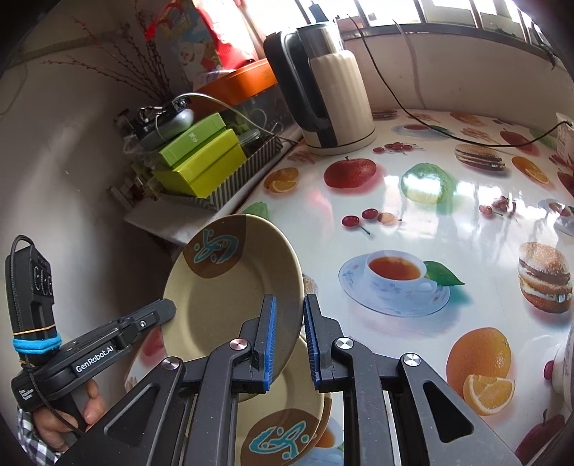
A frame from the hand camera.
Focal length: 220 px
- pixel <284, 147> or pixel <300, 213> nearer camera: pixel <300, 213>
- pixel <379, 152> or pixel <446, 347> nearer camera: pixel <446, 347>
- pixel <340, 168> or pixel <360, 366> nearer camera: pixel <360, 366>
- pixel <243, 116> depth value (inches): 17.8
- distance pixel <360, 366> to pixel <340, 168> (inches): 12.5
